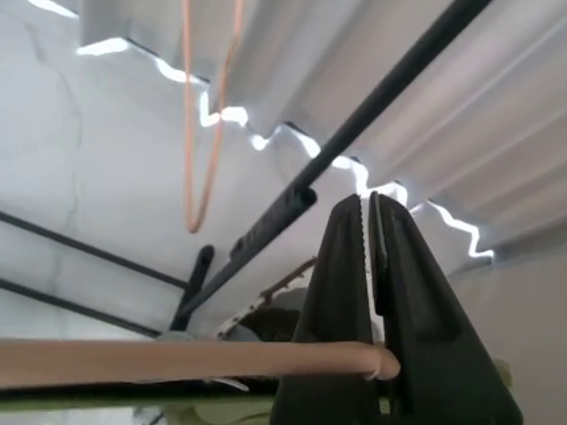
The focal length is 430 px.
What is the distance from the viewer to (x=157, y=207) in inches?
48.67

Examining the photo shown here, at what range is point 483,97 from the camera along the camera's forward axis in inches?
44.33

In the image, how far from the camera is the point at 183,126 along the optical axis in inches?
54.10

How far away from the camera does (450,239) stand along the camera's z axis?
1635 mm

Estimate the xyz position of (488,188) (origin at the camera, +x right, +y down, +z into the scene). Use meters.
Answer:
(0.729, -0.088, 1.459)

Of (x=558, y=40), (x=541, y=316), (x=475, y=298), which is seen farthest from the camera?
(x=475, y=298)

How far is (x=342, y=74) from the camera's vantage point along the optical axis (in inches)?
48.85

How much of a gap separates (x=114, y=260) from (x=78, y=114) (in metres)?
0.437

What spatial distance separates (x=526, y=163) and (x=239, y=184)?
918 millimetres

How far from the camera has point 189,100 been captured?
1369 millimetres

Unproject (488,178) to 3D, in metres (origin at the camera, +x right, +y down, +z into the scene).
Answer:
(0.708, -0.117, 1.417)

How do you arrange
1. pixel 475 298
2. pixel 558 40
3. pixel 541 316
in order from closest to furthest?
pixel 558 40, pixel 541 316, pixel 475 298

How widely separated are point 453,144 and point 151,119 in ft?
3.070

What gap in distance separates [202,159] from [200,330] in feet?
1.705

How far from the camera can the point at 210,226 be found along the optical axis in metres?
1.274

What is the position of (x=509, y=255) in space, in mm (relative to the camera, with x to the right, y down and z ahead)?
(878, 167, 1578)

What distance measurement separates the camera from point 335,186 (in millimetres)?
1516

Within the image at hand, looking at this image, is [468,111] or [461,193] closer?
[468,111]

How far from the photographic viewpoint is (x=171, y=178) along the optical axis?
1.287 m

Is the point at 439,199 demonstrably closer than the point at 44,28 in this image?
No

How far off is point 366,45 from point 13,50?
3.152 ft

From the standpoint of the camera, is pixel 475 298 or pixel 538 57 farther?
pixel 475 298

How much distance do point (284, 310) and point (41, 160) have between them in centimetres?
73.1
